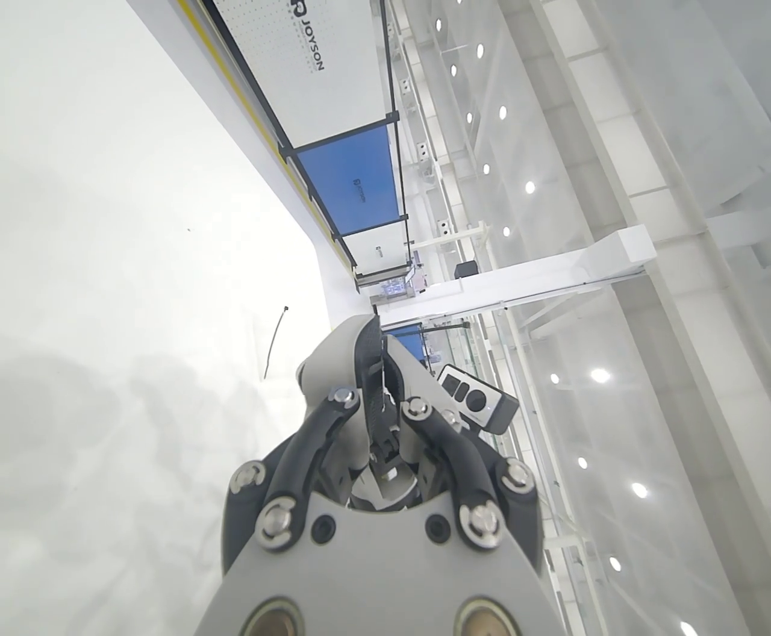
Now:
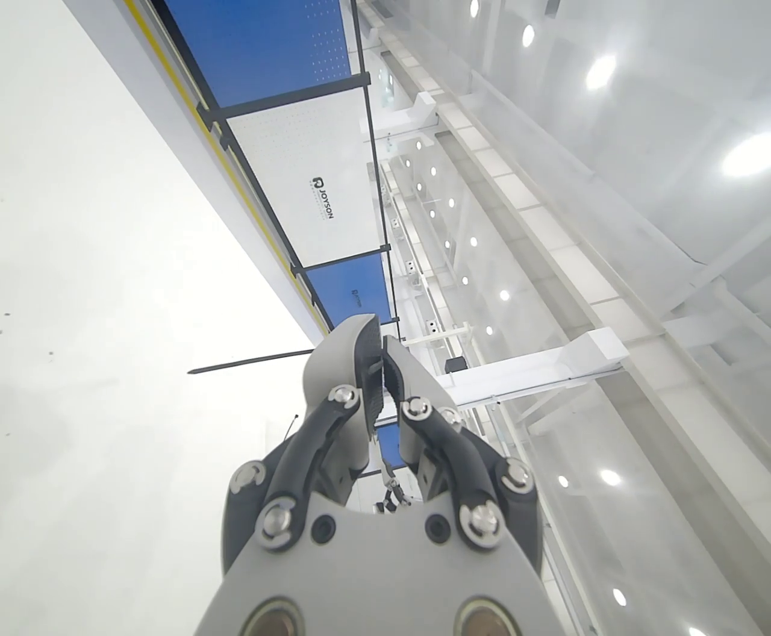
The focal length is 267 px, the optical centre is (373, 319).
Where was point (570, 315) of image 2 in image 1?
[602, 211]
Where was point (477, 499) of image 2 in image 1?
on the gripper
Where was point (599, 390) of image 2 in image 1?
[612, 295]
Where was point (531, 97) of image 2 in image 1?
out of view
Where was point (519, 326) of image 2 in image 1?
[540, 225]
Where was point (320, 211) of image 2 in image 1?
[306, 57]
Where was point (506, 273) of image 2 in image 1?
[537, 157]
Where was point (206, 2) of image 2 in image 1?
out of view
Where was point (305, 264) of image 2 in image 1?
[295, 143]
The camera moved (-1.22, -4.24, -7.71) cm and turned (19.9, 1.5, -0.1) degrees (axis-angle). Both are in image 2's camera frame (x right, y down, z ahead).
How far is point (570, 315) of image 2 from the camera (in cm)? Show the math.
In image 1: (602, 211)
Lens distortion: small
With the camera's turn undone = (602, 211) rotated by (-19.9, -1.5, 0.1) degrees = (575, 311)
Shift in x = 575 - 570 = 5 px, too small to triangulate
Depth by eye: about 306.7 cm
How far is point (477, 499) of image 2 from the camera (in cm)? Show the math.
In image 1: it moves with the camera, so can't triangulate
Depth by eye: about 6.1 cm
